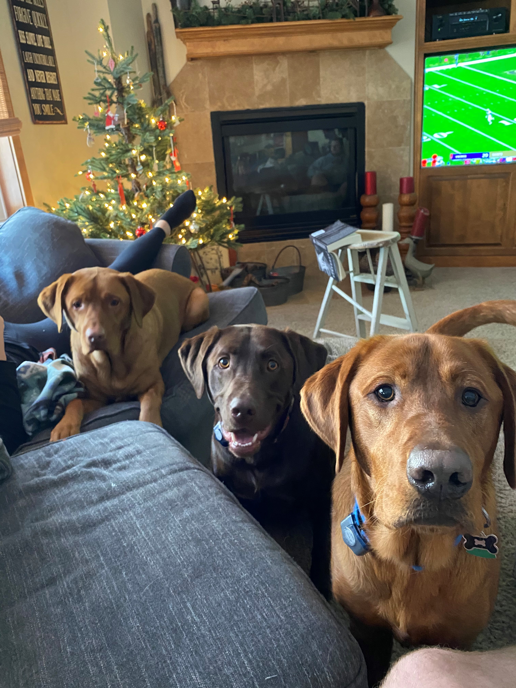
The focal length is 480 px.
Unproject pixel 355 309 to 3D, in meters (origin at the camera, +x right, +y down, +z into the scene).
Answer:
(0.63, -0.23, 3.08)

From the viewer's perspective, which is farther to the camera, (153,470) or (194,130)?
(194,130)

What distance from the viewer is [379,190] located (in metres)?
5.02

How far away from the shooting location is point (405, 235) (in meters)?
4.77

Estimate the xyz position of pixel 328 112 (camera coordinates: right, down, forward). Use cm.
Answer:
(69, -228, 471)

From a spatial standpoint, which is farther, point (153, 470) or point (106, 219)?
point (106, 219)

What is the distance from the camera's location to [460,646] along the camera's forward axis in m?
0.97

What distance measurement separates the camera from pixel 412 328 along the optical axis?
2865 millimetres

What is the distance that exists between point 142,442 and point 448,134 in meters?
4.76

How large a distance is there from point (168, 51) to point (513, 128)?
339 cm

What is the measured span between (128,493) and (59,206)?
2932 mm

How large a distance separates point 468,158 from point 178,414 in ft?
14.3

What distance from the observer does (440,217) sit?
4.94m

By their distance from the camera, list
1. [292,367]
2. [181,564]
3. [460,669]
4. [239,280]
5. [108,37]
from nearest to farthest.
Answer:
[460,669] → [181,564] → [292,367] → [108,37] → [239,280]

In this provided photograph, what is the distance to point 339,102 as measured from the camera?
4.68 meters

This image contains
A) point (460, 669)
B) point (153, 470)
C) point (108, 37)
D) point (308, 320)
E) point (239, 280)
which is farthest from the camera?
point (239, 280)

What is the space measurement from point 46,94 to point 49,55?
12.1 inches

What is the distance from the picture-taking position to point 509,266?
492cm

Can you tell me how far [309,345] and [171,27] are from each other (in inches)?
169

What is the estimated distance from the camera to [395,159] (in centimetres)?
488

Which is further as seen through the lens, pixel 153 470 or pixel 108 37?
pixel 108 37

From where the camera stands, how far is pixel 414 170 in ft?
16.1

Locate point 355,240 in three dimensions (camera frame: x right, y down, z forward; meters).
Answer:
(0.57, -0.61, 2.81)
